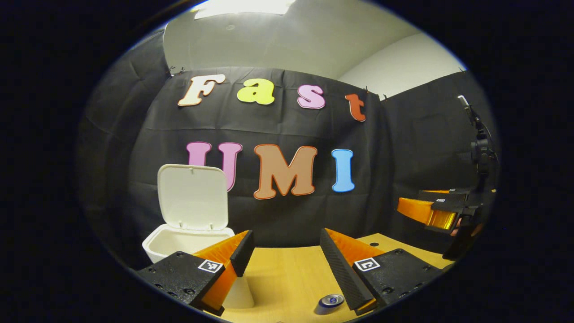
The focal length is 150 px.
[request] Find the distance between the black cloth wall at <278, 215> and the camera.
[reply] The depth is 69.5cm.
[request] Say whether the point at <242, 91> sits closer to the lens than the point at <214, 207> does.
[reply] No.
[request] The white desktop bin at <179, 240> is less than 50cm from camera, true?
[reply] Yes.
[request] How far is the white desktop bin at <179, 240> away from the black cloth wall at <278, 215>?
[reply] About 51.9cm, straight-line.
